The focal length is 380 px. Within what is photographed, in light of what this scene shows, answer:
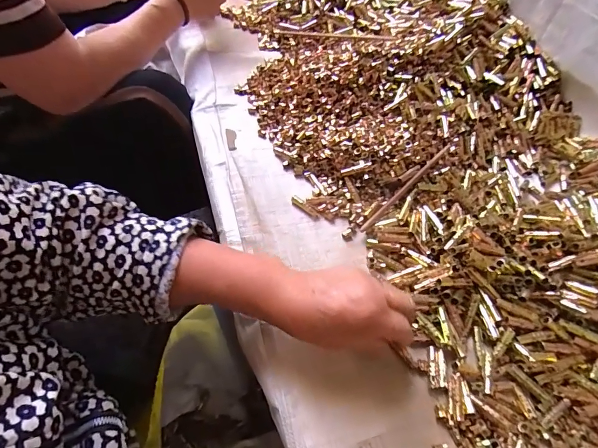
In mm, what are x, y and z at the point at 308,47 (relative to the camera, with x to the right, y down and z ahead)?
(17, -333, 715)

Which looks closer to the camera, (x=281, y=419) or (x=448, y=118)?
(x=281, y=419)

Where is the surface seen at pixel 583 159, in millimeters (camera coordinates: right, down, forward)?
(433, -99, 579)

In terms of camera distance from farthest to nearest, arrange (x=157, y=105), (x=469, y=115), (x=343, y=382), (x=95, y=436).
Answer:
(x=469, y=115) > (x=157, y=105) > (x=343, y=382) > (x=95, y=436)

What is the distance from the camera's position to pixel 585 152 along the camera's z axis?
1.928ft

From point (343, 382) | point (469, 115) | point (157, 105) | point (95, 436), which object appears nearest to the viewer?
point (95, 436)

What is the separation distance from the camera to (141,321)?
0.463 metres

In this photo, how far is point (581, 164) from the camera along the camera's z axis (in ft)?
1.878

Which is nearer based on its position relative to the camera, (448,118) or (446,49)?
(448,118)

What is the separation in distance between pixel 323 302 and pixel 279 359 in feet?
0.274

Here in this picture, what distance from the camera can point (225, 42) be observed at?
2.432 feet

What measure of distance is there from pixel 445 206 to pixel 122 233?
1.209ft

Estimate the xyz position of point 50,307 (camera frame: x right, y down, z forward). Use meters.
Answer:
(-0.221, 0.074, 0.339)

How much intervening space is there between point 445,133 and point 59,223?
490 mm

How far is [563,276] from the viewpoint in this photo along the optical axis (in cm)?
41.2

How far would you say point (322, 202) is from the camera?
1.580ft

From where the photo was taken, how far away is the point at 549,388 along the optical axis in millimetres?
359

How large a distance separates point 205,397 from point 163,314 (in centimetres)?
34.3

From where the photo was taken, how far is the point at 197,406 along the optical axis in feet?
1.961

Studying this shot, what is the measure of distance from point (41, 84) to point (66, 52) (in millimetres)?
54

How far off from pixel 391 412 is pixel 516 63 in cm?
60.4

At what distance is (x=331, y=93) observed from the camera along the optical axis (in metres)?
0.577
